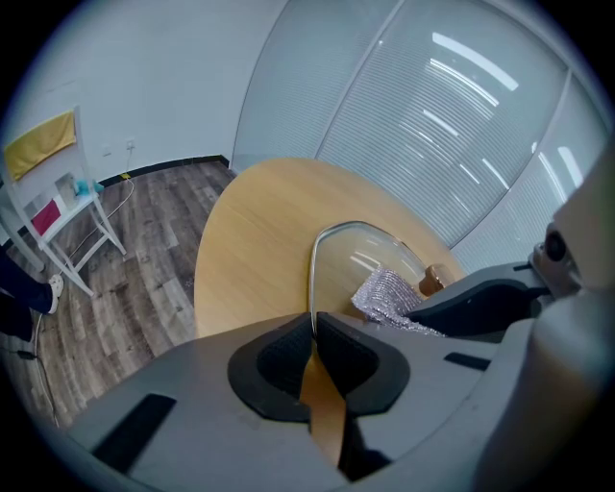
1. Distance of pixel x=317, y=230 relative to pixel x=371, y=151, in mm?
807 mm
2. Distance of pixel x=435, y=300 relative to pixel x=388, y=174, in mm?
851 mm
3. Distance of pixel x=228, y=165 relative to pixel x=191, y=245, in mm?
1239 mm
